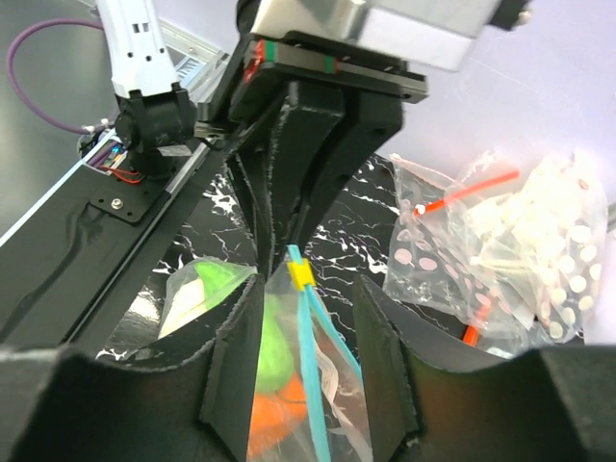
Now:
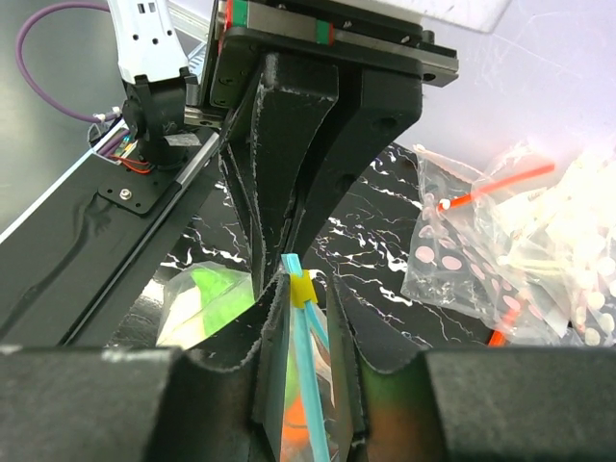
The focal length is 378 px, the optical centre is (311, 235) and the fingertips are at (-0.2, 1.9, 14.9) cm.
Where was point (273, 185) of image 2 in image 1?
[285, 185]
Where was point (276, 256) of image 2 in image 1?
[283, 247]
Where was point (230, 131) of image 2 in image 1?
[242, 142]
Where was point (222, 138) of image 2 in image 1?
[231, 148]
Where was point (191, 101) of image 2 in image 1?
[202, 117]
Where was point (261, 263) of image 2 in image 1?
[269, 253]
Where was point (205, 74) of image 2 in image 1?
[222, 94]
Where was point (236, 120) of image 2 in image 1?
[250, 133]
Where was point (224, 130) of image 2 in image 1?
[233, 141]
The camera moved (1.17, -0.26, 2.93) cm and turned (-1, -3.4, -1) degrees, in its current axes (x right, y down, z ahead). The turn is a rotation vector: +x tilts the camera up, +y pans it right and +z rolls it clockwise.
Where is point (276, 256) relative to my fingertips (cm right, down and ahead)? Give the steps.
Same point in image 1: (283, 247)
Lens distortion: small
Corrected for the turn = (283, 247) rotated by (1, 3.4, 1) degrees = (305, 240)
Disparity in x = 305 - 276 = 29 px
Pixels from centre = 305 - 311 = -6 px
Depth = (focal length · move right - pixels from centre · move ahead) / disparity = (378 · 1.17 - (-6) · 2.93) / 29 = (442.26 - (-17.58)) / 29 = 459.84 / 29 = 15.9 cm
Right of the camera = (x - centre x) · depth / focal length = (276 - 311) · 15.9 / 378 = -1.5 cm
Down from the camera = (y - centre y) · depth / focal length = (256 - 235) · 15.9 / 378 = 0.9 cm
From the fingertips = (right, down, depth) - fingertips = (-1.5, 0.9, 15.9) - (-0.2, 1.9, 14.9) = (-1.3, -1.0, 1.0) cm
Would the fingertips close on that exact spot? maybe
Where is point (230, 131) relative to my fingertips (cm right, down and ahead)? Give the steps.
Same point in image 1: (242, 142)
Lens distortion: small
Corrected for the turn = (242, 142) rotated by (1, 3.4, 1) degrees = (266, 135)
Disparity in x = 266 - 230 = 36 px
Pixels from centre = 266 - 311 = -45 px
Depth = (focal length · move right - pixels from centre · move ahead) / disparity = (378 · 1.17 - (-45) · 2.93) / 36 = (442.26 - (-131.85)) / 36 = 574.11 / 36 = 15.9 cm
Right of the camera = (x - centre x) · depth / focal length = (230 - 311) · 15.9 / 378 = -3.4 cm
Down from the camera = (y - centre y) · depth / focal length = (131 - 235) · 15.9 / 378 = -4.4 cm
From the fingertips = (right, down, depth) - fingertips = (-3.4, -4.4, 15.9) - (-0.2, 1.9, 14.9) = (-3.2, -6.3, 1.0) cm
Would the fingertips close on that exact spot? no
